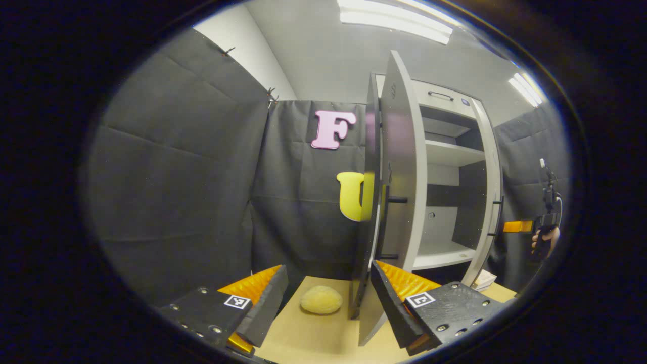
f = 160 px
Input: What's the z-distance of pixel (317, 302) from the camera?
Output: 55.3cm
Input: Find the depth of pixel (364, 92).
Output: 214.2cm
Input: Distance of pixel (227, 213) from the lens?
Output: 74.8cm
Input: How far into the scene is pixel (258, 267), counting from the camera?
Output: 89.0cm
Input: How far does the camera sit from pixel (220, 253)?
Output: 65.7cm
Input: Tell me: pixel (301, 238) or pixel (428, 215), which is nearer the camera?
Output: pixel (428, 215)
